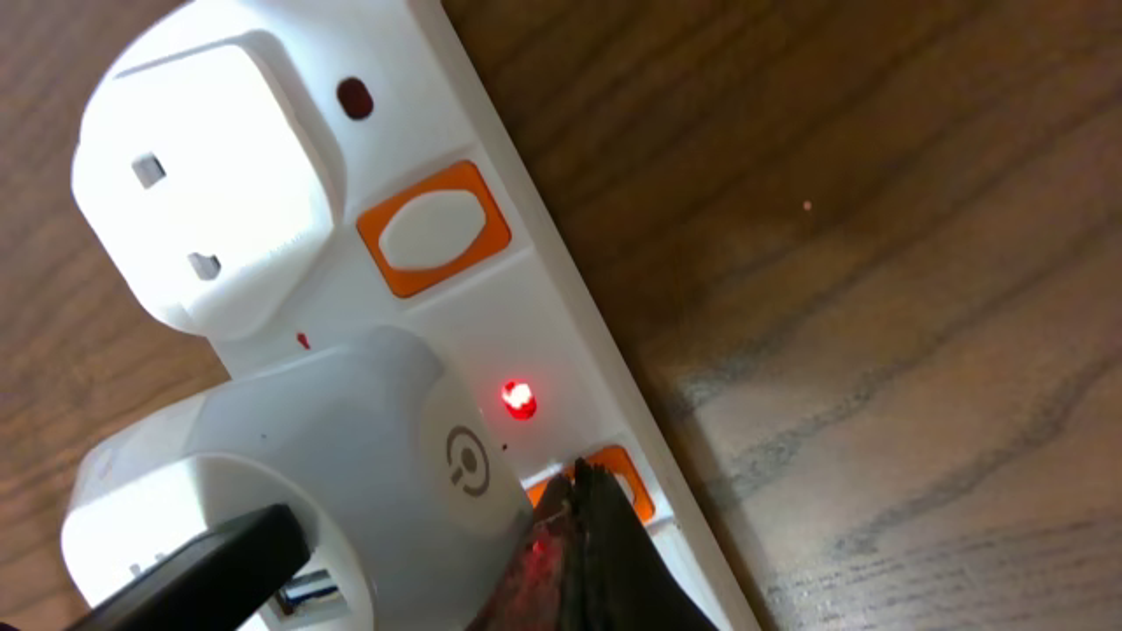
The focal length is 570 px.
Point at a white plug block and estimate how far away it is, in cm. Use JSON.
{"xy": [200, 186], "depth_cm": 9.2}
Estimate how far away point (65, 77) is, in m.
0.127
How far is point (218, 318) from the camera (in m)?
0.101
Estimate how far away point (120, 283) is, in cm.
14.1
